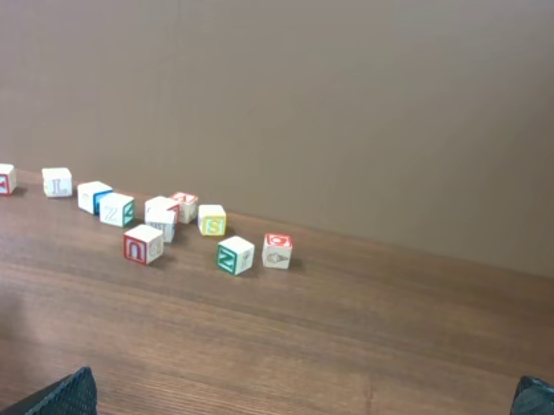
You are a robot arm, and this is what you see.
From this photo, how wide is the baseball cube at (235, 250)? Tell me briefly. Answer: About 1.5 in, judging by the image.
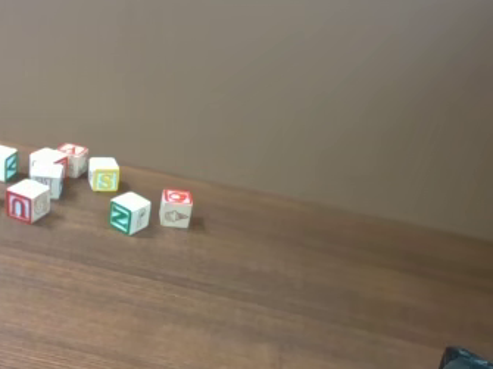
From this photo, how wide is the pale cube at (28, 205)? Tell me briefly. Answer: About 1.6 in, judging by the image.
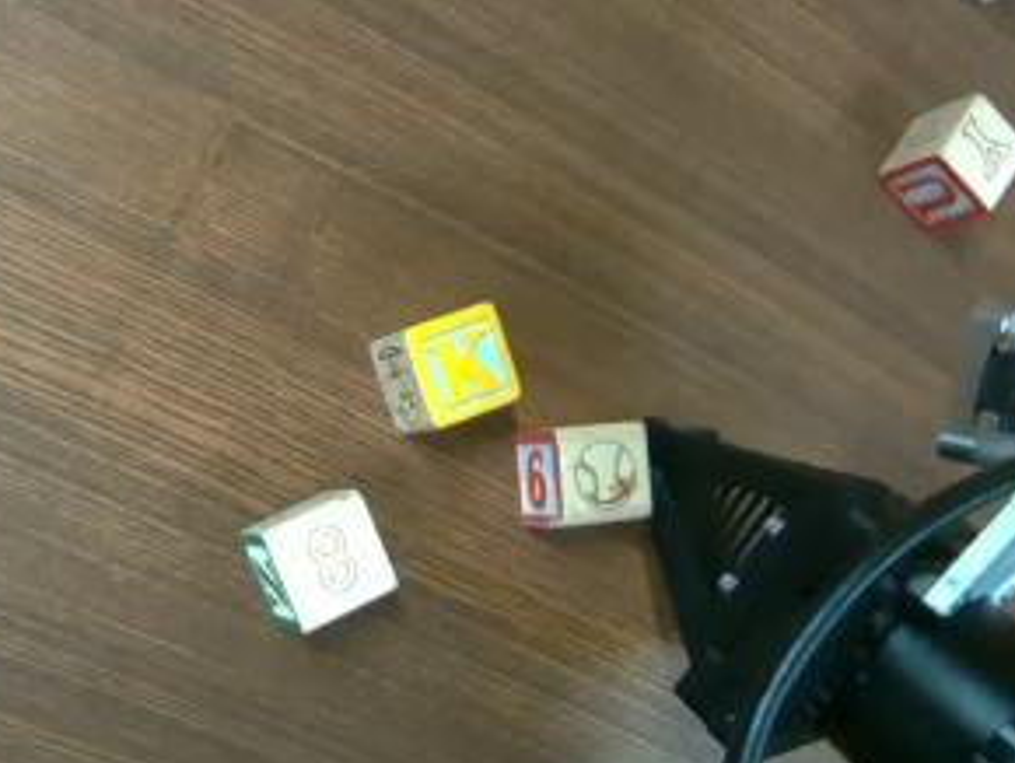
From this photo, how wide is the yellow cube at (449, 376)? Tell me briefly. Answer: About 1.4 in, judging by the image.
